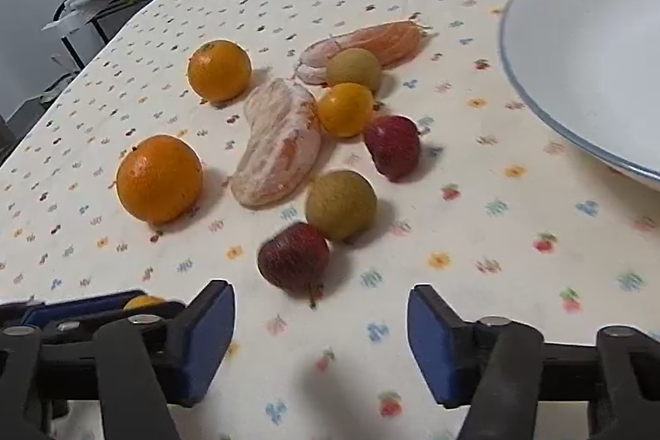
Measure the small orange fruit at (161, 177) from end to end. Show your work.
Physical span ≈ 4.3 cm
Endpoints: (127, 212), (191, 148)
Span in pixels = √((191 - 127)² + (212 - 148)²) = 91 px
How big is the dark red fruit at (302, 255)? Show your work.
Physical span ≈ 2.6 cm
Endpoints: (266, 280), (326, 240)
Span in pixels = √((326 - 266)² + (280 - 240)²) = 72 px
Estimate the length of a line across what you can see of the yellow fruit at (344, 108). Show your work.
Physical span ≈ 2.7 cm
Endpoints: (328, 133), (361, 85)
Span in pixels = √((361 - 328)² + (133 - 85)²) = 58 px
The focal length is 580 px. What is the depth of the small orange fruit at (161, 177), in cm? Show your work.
Distance from the camera = focal length × physical span / span in pixels = 580 × 4.3 / 91 = 27.4 cm
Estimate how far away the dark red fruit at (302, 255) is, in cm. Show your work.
Distance from the camera = focal length × physical span / span in pixels = 580 × 2.6 / 72 = 20.9 cm
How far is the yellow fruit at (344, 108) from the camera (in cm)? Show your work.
Distance from the camera = focal length × physical span / span in pixels = 580 × 2.7 / 58 = 27.0 cm
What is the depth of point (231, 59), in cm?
33.4
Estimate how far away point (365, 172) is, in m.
0.24
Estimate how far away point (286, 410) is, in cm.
17.0
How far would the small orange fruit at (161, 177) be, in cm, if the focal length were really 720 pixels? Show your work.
Distance from the camera = focal length × physical span / span in pixels = 720 × 4.3 / 91 = 34.0 cm
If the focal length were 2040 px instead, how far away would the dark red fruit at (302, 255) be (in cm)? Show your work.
Distance from the camera = focal length × physical span / span in pixels = 2040 × 2.6 / 72 = 73.7 cm
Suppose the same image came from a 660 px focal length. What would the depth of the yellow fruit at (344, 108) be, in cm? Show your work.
Distance from the camera = focal length × physical span / span in pixels = 660 × 2.7 / 58 = 30.7 cm
